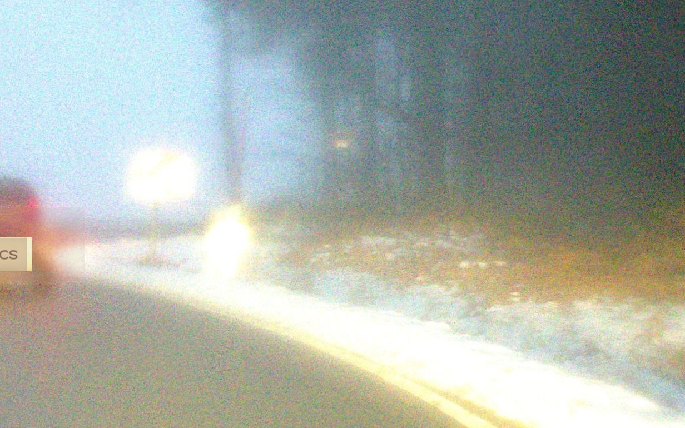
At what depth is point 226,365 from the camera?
14.2m

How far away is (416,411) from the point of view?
11483 millimetres

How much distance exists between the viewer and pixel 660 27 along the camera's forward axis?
22.4 meters

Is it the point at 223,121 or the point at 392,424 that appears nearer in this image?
the point at 392,424

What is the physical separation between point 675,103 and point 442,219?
39.0 feet

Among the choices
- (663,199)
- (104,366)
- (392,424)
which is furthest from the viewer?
(663,199)

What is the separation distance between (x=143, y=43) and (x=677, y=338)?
10.6 metres

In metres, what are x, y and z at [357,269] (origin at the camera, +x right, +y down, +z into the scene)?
(0.21, 0.79, 26.98)

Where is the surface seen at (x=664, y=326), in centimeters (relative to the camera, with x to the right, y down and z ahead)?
(295, 102, 1744)

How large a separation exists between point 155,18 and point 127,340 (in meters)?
9.91

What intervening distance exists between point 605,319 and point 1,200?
6.59 m

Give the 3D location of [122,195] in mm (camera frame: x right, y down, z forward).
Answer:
(-2897, -234, 25179)

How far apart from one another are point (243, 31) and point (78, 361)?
11.2 m

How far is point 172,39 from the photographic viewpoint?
25083 millimetres

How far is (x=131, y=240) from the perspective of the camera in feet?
82.6

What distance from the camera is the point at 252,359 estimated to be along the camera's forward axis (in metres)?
14.3

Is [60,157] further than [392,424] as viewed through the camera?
Yes

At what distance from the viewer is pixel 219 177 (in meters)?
25.4

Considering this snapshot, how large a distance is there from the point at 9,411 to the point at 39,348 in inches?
149

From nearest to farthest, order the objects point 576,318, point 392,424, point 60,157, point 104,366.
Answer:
point 392,424 → point 104,366 → point 576,318 → point 60,157

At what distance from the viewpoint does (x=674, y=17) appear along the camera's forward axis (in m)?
25.2

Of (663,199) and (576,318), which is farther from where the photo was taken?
(663,199)

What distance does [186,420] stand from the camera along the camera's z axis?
1124 cm
